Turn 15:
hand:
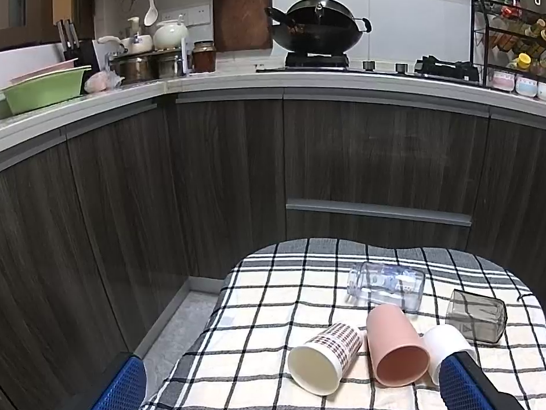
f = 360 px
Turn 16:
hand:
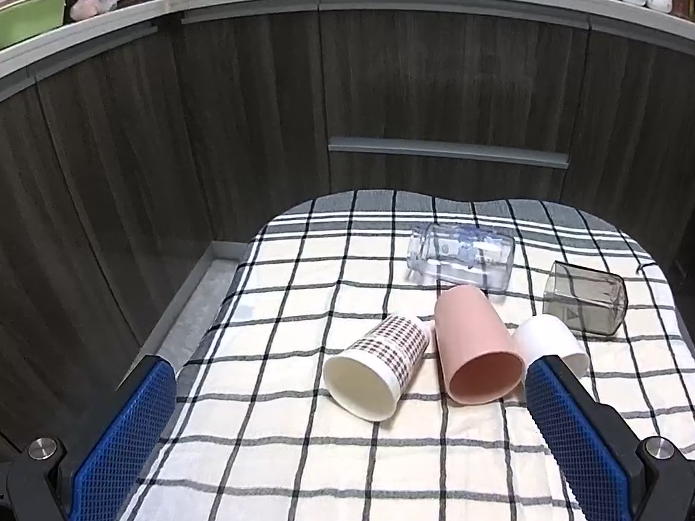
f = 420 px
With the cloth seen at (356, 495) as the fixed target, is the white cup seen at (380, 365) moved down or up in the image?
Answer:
down
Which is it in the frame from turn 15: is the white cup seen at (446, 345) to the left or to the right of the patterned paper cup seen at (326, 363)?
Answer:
right
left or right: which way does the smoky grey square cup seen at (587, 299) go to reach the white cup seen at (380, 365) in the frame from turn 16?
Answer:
left
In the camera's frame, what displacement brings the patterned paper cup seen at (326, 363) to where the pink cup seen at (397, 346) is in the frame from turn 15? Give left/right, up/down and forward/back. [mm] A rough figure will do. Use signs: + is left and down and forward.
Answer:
-86, -18, 1
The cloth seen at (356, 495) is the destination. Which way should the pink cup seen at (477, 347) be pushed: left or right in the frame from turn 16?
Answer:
left
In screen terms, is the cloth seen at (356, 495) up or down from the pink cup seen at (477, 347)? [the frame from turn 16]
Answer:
down
